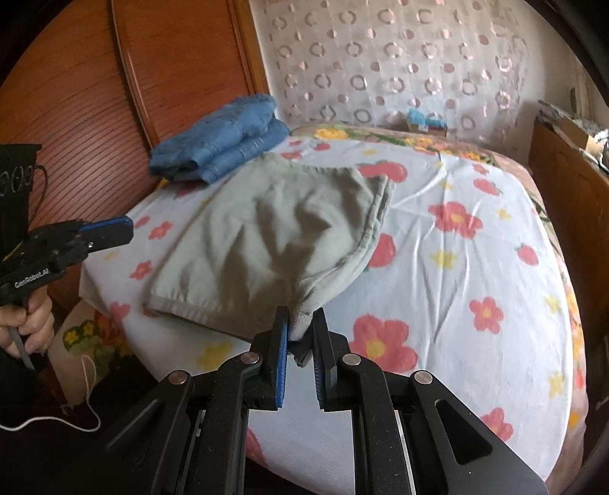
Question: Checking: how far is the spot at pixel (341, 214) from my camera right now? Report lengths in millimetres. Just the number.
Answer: 227

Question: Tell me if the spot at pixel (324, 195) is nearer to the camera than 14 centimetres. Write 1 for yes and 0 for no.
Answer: 0

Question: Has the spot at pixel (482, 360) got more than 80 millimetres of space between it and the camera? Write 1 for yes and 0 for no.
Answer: 1

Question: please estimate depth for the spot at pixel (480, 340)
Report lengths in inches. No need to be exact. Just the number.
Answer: 5

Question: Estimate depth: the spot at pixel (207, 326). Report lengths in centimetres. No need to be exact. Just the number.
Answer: 16

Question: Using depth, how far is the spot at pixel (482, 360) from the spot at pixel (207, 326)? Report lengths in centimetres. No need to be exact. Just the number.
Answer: 20

